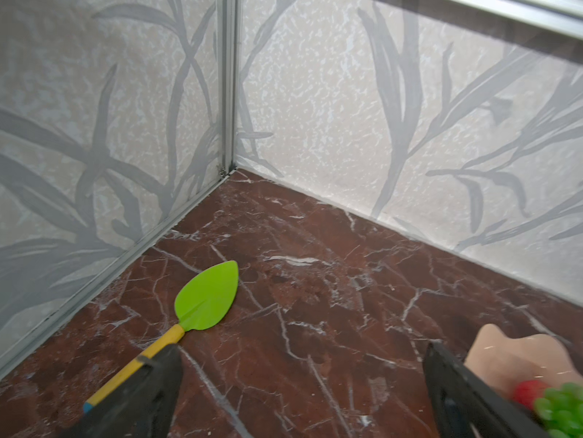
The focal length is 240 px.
Kindly provide the distance between the spot at pixel (191, 327) and the spot at pixel (238, 294). Measure in mm. Reply in plain English.
Answer:
Roughly 75 millimeters in a straight line.
Would the green-bladed toy trowel near (210, 299) be farther from the viewpoint than the spot at pixel (359, 145)?
Answer:
No
I'm wondering how far the spot at pixel (184, 285) is from the green-bladed toy trowel near (210, 299). Measure in mm. Reply in plain English.
Answer:
My estimate is 50 millimeters.
Quick one: the spot at pixel (292, 122) or the spot at pixel (184, 285), which is farther out from the camera? Reply in plain English.
Answer:
Looks like the spot at pixel (292, 122).
Is the bowl near (513, 352) less than 800 millimeters out from the lens?
Answer:
Yes
